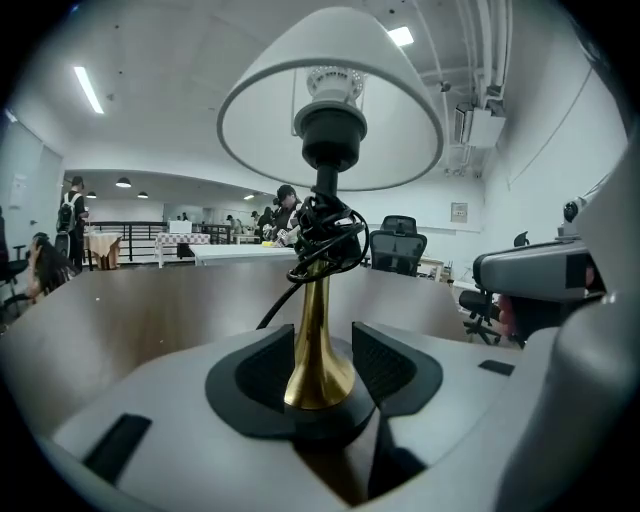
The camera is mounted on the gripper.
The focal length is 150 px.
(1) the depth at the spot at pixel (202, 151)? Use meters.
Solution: 2.665 m.
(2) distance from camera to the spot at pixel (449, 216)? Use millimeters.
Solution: It's 3365 mm away.
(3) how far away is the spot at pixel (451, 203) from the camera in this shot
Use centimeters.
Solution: Close to 328.7 cm.
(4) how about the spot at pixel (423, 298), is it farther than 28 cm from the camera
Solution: yes
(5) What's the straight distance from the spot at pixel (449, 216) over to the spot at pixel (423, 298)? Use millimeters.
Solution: Close to 4511 mm.
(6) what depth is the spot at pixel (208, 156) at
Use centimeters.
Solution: That's 282.5 cm.
